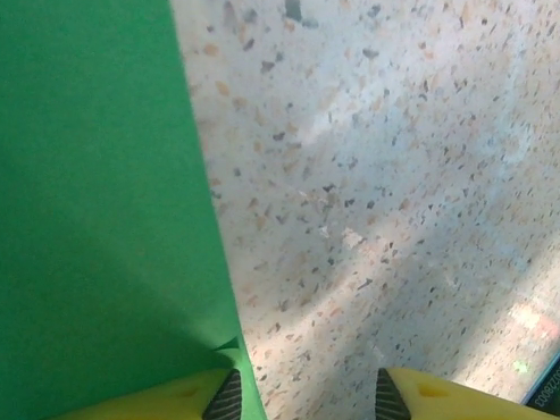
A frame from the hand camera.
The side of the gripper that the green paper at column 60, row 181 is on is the left.
